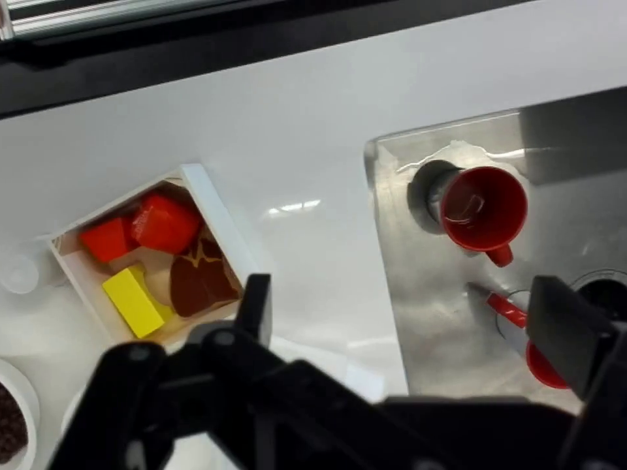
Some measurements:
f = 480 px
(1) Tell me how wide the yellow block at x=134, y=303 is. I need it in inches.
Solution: About 1.3in, judging by the image.
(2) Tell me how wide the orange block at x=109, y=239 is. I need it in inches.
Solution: About 1.6in, judging by the image.
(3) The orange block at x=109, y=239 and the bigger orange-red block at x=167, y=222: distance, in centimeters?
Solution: Straight line: 5.7cm.
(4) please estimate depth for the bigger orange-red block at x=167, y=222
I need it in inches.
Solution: It's about 15.6in away.
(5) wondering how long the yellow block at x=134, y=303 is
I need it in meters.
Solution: It measures roughly 0.062m.
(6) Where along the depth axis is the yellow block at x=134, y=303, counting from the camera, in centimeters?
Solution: Approximately 42.3cm.
